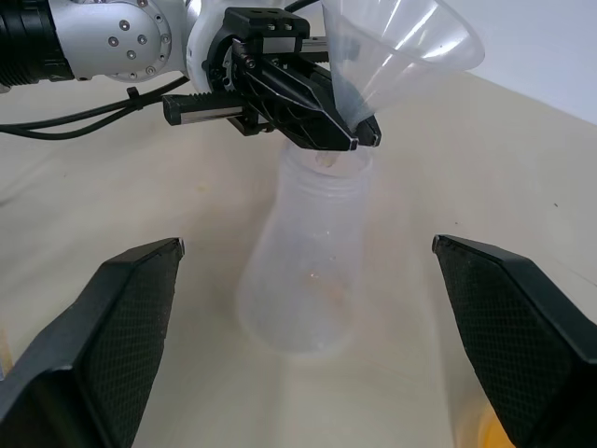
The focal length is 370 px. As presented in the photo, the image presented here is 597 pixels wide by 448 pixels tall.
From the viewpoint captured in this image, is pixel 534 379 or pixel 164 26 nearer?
pixel 534 379

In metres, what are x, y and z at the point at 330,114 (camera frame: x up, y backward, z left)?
(0.044, -0.147, -0.015)

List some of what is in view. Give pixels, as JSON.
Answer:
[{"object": "small clear plastic funnel", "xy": [401, 42]}, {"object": "clear conical plastic bottle", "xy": [308, 261]}]

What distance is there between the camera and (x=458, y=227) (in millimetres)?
347

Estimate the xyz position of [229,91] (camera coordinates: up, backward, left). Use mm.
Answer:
(69, -192, 33)

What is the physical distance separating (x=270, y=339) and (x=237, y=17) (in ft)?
0.62

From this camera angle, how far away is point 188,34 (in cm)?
21.2

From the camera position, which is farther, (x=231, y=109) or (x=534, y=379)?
(x=231, y=109)

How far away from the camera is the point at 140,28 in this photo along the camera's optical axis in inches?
8.34

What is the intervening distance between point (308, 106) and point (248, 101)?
4.9 cm

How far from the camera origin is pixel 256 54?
0.573ft

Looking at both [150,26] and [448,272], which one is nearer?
[448,272]

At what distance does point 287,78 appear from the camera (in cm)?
16.5

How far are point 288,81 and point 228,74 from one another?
1.79 inches

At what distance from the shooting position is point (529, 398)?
0.206ft

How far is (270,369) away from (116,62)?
21.1 centimetres

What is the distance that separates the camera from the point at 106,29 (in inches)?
8.14

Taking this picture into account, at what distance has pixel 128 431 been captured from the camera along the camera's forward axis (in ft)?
0.22
